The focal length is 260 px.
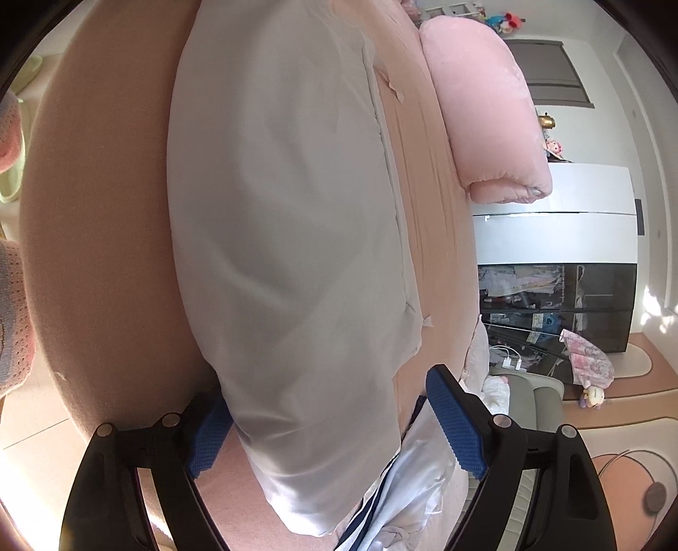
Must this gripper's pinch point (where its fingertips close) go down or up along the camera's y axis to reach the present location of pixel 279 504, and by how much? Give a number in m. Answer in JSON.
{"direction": "down", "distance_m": 0.062}

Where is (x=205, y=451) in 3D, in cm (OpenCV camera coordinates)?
(-4.2, 5.0, 6.3)

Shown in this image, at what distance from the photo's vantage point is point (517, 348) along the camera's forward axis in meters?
1.73

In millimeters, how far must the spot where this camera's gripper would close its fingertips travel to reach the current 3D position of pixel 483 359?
1030

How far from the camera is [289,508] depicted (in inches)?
3.52

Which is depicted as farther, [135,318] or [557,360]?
[557,360]

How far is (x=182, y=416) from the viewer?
0.07m

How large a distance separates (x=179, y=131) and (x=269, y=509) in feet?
0.62

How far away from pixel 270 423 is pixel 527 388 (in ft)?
4.77

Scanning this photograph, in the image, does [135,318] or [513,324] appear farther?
[513,324]

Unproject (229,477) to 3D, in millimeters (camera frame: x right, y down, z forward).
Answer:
(-51, 86, 91)

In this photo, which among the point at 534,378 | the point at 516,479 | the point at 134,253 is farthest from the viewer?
the point at 534,378

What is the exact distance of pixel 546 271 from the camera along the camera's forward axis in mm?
1466

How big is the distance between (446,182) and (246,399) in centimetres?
57.9

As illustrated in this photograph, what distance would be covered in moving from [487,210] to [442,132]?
4.337 feet

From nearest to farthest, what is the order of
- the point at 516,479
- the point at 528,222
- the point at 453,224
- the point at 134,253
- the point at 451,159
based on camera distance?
the point at 516,479
the point at 134,253
the point at 453,224
the point at 451,159
the point at 528,222

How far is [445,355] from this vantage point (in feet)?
1.46

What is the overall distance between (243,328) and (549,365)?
2393 millimetres

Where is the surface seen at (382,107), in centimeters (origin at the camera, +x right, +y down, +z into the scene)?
(4.7, -19.8, 22.4)

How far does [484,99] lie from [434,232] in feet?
2.02

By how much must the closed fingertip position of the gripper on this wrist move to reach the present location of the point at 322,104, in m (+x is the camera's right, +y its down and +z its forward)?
(-0.011, -0.155, 0.003)

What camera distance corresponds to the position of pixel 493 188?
0.75 metres

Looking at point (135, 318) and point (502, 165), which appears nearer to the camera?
point (135, 318)

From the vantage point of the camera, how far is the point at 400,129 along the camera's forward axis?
270 mm

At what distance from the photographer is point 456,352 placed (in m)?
0.57

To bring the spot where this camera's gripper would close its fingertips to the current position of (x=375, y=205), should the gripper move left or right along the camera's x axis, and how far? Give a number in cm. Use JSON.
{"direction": "right", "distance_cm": 2.7}

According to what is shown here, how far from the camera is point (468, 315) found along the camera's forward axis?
75.4 cm
